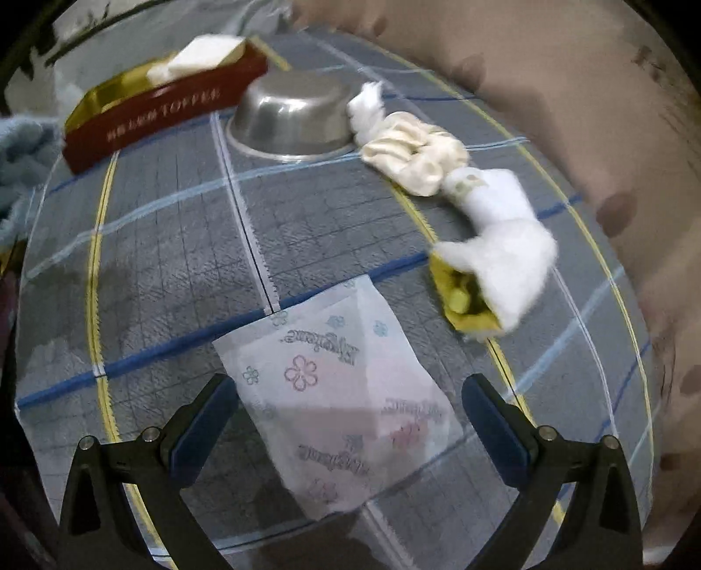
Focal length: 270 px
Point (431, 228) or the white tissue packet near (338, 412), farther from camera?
point (431, 228)
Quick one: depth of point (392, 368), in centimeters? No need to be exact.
13
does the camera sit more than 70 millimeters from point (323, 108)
Yes.
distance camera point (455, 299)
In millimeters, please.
135
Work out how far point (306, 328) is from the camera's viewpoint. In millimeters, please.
130
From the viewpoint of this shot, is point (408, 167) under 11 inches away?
Yes.
